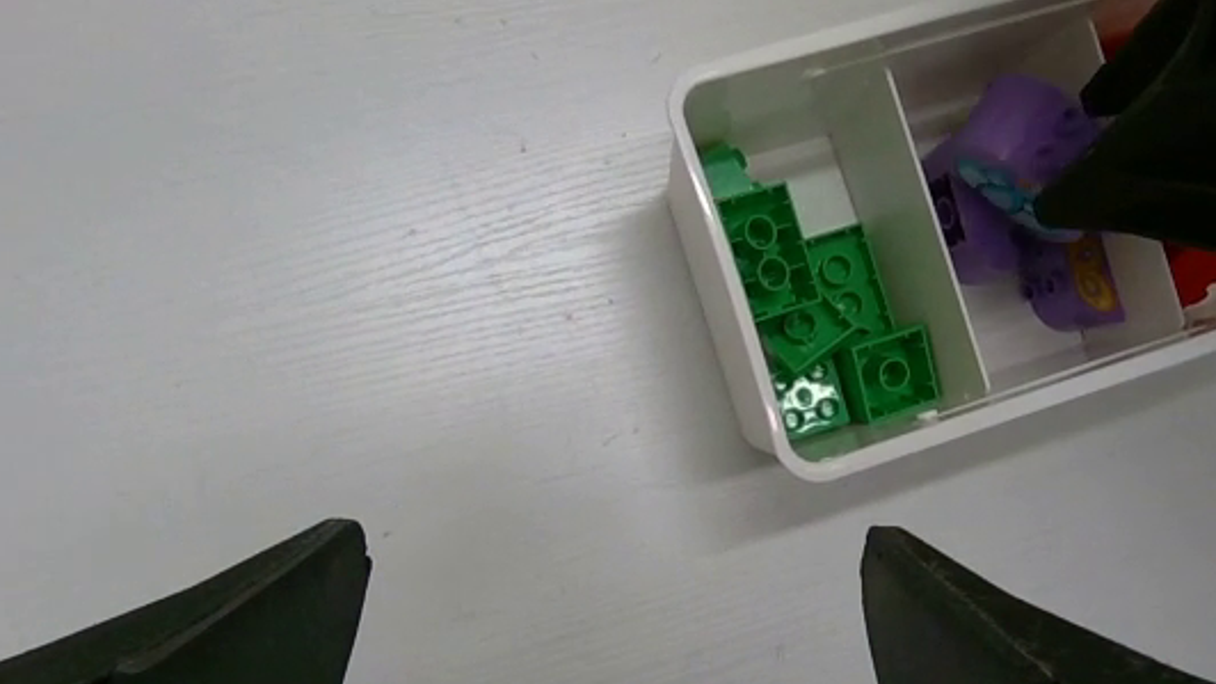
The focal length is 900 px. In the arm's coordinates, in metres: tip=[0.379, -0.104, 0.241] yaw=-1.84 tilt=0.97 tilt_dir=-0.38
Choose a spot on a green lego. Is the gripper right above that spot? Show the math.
Green lego: at (890, 376)
Going straight down, the gripper lands at: (545, 522)
Offset right in the image ≈ 0.137 m
Offset up in the image ≈ 0.060 m
Image right, in the arm's axes = (cos(yaw), sin(yaw)) = (cos(-1.84), sin(-1.84)) = (-0.266, -0.964)
Image up, in the arm's axes = (-sin(yaw), cos(yaw)) = (0.964, -0.266)
Move = offset right · image right + offset up · image up = 0.137 · (-0.266, -0.964) + 0.060 · (0.964, -0.266) = (0.021, -0.148) m
Target = tip + move = (0.379, -0.104) + (0.021, -0.148) = (0.400, -0.252) m
Distance to move = √(0.021² + (-0.148)²) = 0.149 m
Lined up (within 0.02 m)? 0.149 ≥ 0.02, so no
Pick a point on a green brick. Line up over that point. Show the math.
Green brick: at (762, 227)
Going straight down, the gripper lands at: (545, 522)
Offset right in the image ≈ 0.079 m
Offset up in the image ≈ 0.113 m
Image right, in the arm's axes = (cos(yaw), sin(yaw)) = (cos(-1.84), sin(-1.84)) = (-0.266, -0.964)
Image up, in the arm's axes = (-sin(yaw), cos(yaw)) = (0.964, -0.266)
Move = offset right · image right + offset up · image up = 0.079 · (-0.266, -0.964) + 0.113 · (0.964, -0.266) = (0.088, -0.106) m
Target = tip + move = (0.379, -0.104) + (0.088, -0.106) = (0.467, -0.210) m
Distance to move = √(0.088² + (-0.106)²) = 0.138 m
Already lined up (within 0.02 m)? 0.138 ≥ 0.02, so no
